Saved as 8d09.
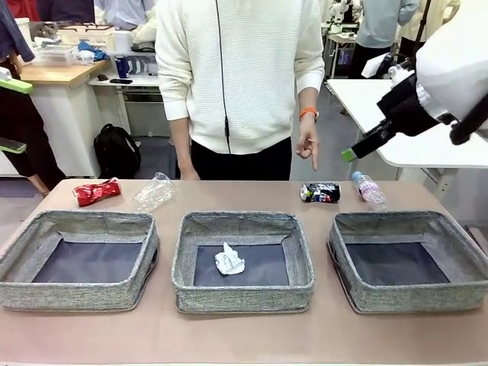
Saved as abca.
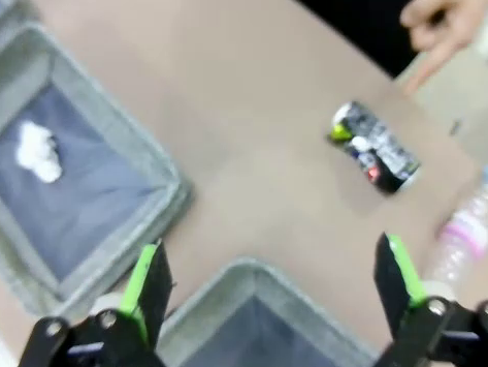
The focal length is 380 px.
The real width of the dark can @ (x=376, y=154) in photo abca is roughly 5.0cm.
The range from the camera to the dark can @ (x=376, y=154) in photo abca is 39.8cm.
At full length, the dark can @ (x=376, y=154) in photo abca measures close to 10.8cm.
